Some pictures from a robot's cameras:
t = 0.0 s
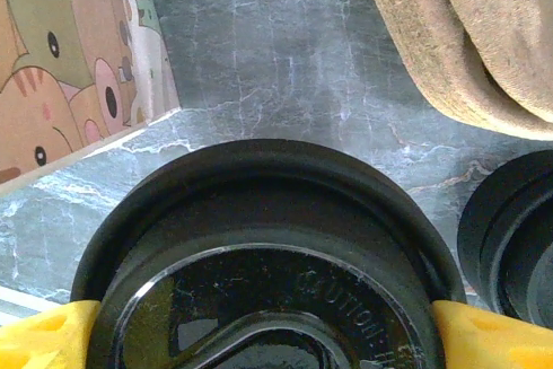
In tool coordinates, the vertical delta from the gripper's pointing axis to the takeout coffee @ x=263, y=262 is 0.020 m up.
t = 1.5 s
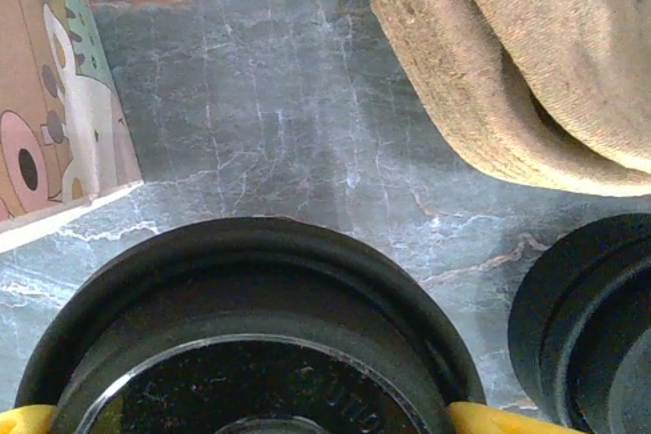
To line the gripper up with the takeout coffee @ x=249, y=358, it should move 0.001 m to the left and 0.021 m up.
